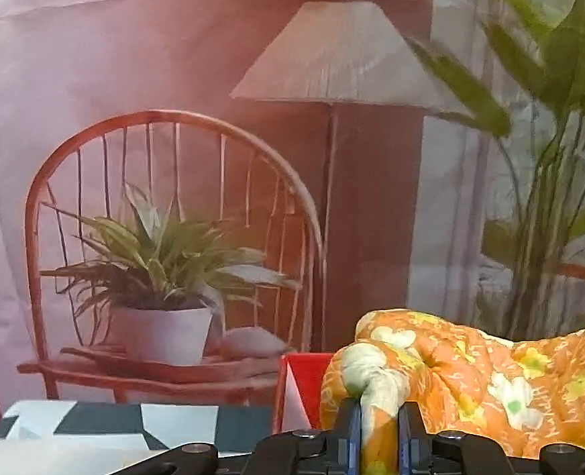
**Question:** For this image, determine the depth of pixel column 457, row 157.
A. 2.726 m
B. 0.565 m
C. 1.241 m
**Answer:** B

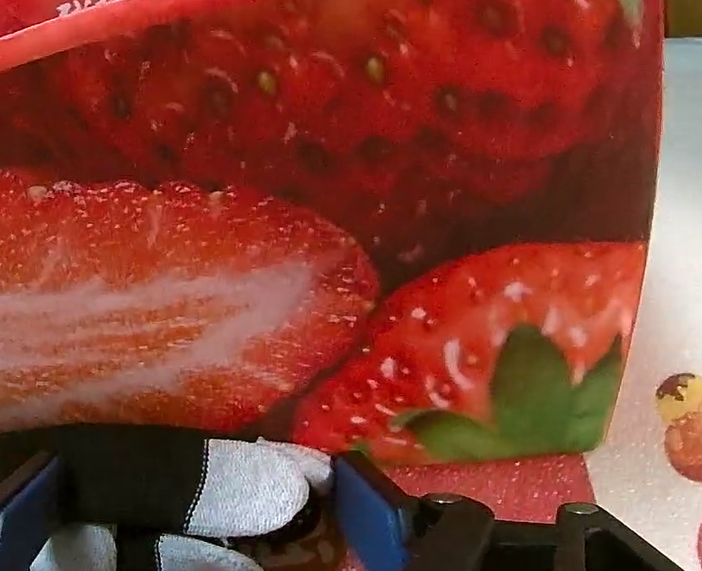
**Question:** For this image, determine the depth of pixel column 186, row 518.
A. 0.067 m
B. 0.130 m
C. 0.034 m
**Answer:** B

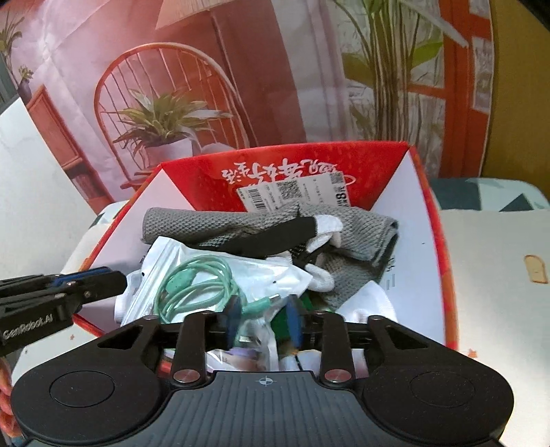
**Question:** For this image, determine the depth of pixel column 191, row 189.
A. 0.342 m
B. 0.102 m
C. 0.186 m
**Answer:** A

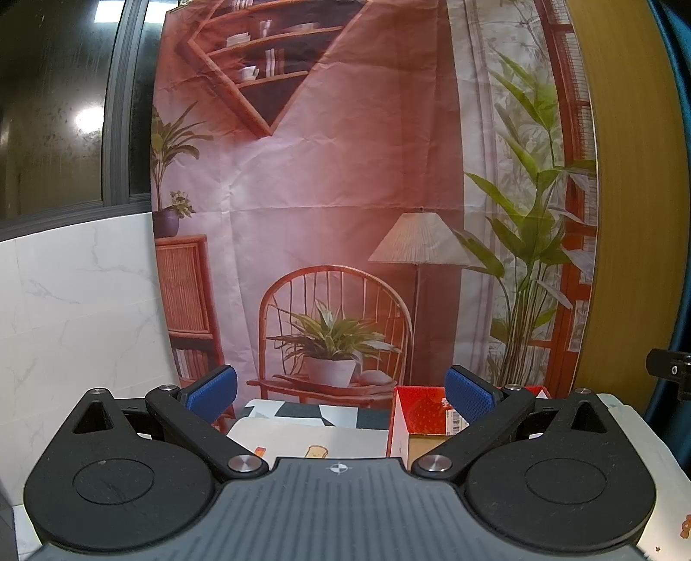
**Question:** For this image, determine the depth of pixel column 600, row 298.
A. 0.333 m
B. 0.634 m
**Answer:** B

